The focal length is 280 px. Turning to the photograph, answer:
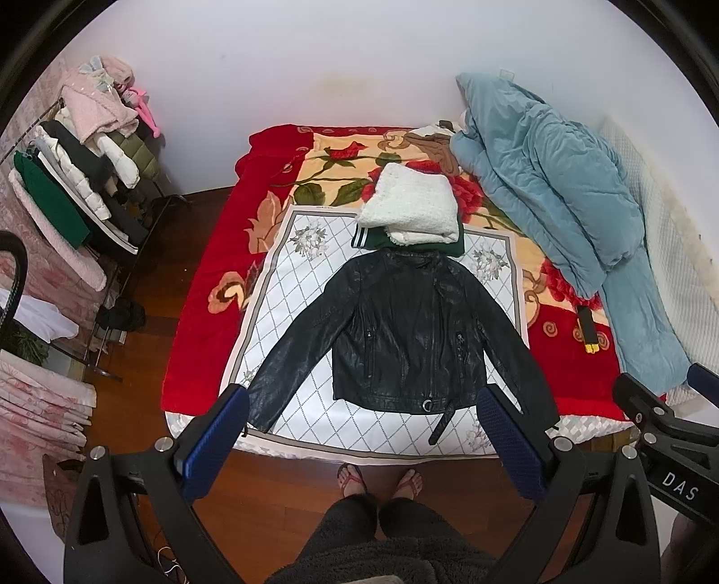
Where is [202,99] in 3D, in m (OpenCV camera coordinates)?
(-0.844, -1.109, 0.979)

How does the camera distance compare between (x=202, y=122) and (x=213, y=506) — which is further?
(x=202, y=122)

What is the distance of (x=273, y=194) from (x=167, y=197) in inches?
51.95

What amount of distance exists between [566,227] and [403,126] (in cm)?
91.6

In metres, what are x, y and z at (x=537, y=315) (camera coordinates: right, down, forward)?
(0.539, 0.033, 0.700)

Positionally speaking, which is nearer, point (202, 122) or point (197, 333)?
point (197, 333)

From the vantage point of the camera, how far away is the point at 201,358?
0.666m

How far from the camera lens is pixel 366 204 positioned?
72.4cm

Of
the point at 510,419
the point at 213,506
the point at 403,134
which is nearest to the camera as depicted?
the point at 510,419

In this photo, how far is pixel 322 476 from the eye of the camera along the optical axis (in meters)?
0.907

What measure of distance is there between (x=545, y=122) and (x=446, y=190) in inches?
21.23

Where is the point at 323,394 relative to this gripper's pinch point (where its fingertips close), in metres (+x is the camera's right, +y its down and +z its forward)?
(-0.085, 0.179, 0.495)

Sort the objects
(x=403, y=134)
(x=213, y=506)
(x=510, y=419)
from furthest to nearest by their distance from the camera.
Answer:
(x=403, y=134)
(x=213, y=506)
(x=510, y=419)

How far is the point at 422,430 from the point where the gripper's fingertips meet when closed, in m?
0.541

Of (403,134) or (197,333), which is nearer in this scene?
(197,333)

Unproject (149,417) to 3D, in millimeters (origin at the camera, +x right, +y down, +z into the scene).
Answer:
(-1050, 566, 986)

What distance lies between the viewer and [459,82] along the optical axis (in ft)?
2.763

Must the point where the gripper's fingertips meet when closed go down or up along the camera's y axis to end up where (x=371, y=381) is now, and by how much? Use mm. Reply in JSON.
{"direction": "down", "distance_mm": 149}

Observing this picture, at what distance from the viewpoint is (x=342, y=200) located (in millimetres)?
921

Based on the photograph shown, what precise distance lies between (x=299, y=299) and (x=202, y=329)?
0.309 metres

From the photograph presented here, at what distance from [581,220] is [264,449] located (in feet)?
3.805

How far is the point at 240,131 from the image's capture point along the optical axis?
1.209 meters

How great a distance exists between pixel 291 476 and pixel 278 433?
49.1cm

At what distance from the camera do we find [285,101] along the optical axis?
1.055 m

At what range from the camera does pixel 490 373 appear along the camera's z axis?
0.626 meters

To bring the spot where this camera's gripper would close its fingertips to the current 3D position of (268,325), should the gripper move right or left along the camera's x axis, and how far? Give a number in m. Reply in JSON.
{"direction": "left", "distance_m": 0.244}

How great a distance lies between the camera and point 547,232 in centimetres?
76.0
